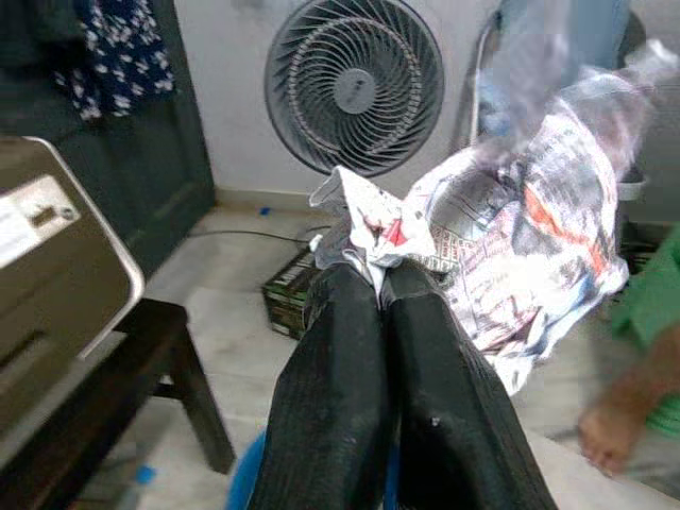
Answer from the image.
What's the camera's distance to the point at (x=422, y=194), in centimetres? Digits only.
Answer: 11.5
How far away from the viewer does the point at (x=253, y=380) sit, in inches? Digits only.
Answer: 39.5
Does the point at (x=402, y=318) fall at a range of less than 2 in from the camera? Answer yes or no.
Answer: no
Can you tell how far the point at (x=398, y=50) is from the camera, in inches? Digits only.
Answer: 23.5
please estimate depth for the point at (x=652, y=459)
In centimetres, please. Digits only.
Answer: 86.1
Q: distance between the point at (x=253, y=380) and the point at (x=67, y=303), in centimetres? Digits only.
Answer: 63.2
